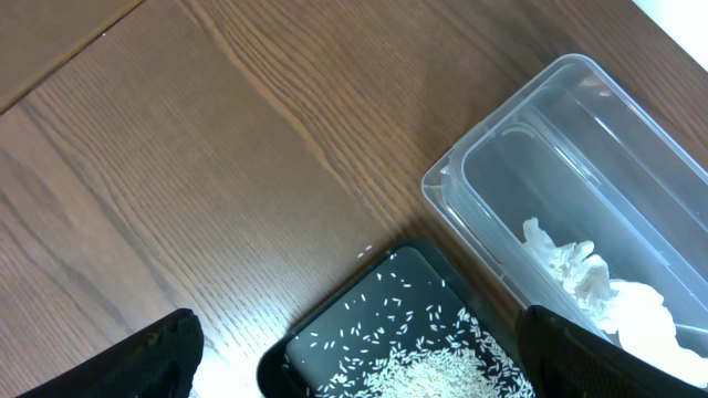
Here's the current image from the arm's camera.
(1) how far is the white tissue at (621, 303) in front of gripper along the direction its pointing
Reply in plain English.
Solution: About 15.9 cm, forward only.
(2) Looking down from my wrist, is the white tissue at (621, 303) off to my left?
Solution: No
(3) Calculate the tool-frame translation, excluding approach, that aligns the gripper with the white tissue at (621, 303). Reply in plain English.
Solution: The gripper should go 22.2 cm to the right and 13.6 cm down.
